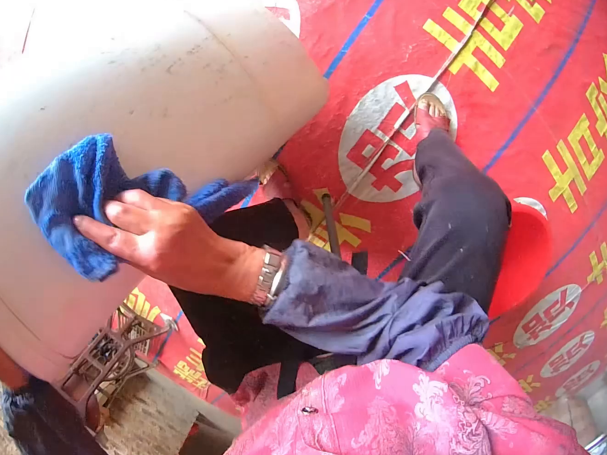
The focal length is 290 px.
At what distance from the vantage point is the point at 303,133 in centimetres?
75.4

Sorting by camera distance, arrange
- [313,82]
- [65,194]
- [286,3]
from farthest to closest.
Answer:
[286,3], [313,82], [65,194]

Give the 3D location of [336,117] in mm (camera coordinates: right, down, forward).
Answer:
(92, -289, 709)

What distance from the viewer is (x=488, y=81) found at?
57.2 cm

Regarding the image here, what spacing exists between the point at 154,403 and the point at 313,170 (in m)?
2.278

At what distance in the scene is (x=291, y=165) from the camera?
0.803 metres

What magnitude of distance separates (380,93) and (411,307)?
610 millimetres

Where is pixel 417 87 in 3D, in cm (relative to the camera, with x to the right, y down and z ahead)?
(30.7, -36.3, 63.8)

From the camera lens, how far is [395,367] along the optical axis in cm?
21.6

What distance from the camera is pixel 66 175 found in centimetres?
18.1

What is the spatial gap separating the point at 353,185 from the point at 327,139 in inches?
5.84

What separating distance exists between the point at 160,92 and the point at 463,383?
418 millimetres

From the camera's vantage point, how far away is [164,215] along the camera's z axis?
0.691ft

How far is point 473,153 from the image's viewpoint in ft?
2.253

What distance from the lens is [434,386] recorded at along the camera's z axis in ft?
0.518

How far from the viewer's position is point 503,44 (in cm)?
50.0

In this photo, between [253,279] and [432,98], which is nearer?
[253,279]

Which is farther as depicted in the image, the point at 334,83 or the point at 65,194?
the point at 334,83

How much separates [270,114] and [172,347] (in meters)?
1.631

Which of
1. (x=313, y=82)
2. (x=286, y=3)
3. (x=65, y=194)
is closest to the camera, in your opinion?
(x=65, y=194)

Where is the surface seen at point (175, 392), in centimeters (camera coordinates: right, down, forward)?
(-100.2, 134.2, 184.3)

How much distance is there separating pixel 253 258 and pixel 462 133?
698 mm
